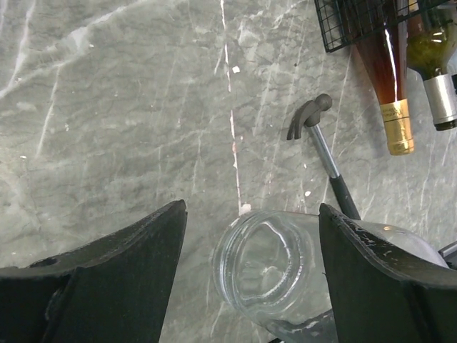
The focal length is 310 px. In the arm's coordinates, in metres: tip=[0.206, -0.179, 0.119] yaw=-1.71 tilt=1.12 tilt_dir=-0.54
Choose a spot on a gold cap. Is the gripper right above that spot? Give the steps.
Gold cap: at (395, 110)
Where the gripper would land: (167, 205)
Offset right in the image ≈ 0.233 m
Offset up in the image ≈ 0.105 m
Image right, in the arm's axes = (cos(yaw), sin(yaw)) = (cos(-1.71), sin(-1.71)) = (-0.139, -0.990)
Image up, in the arm's axes = (-sin(yaw), cos(yaw)) = (0.990, -0.139)
Move = offset right · image right + offset up · image up = 0.233 · (-0.139, -0.990) + 0.105 · (0.990, -0.139) = (0.072, -0.245) m
New position = tip + move = (0.206, -0.179) + (0.072, -0.245) = (0.278, -0.424) m
Distance to move = √(0.072² + (-0.245)²) = 0.255 m
Lined up (within 0.02 m)? 0.255 ≥ 0.02, so no
